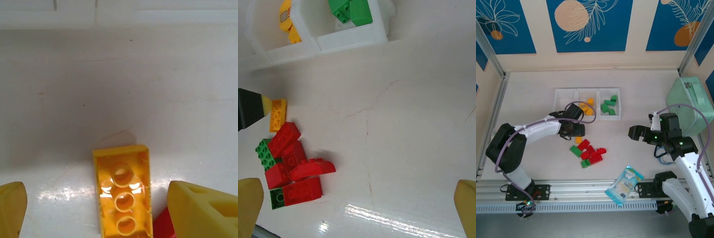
Sideways and up-down adjustment to point the claw at the yellow brick at (123, 199) in cm? Answer in a sentence.
Answer:
Correction is 1.6 centimeters to the right and 2.2 centimeters down.
Measured only along the gripper's pointing direction, how far away from the fingertips is the yellow brick at (123, 199) in cm? Tell me briefly.
Answer:
Close to 1.6 centimeters.
